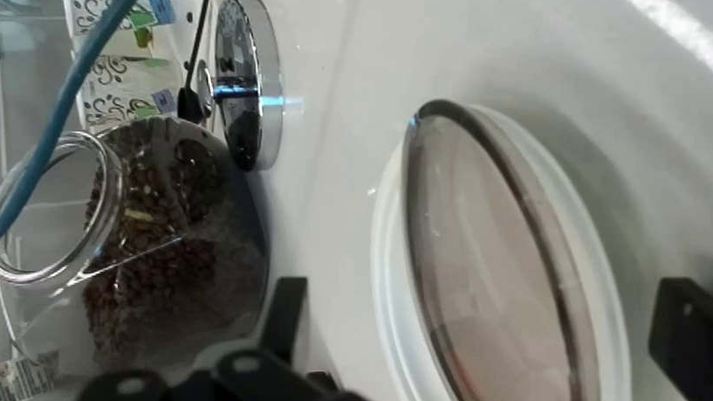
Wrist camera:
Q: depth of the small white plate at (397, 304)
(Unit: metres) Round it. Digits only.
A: 0.28
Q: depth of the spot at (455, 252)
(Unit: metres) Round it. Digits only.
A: 0.24
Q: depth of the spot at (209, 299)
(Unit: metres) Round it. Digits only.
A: 0.53
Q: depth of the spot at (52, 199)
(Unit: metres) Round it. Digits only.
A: 0.75
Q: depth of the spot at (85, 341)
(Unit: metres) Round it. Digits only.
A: 0.54
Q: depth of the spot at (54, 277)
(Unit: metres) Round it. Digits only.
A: 0.45
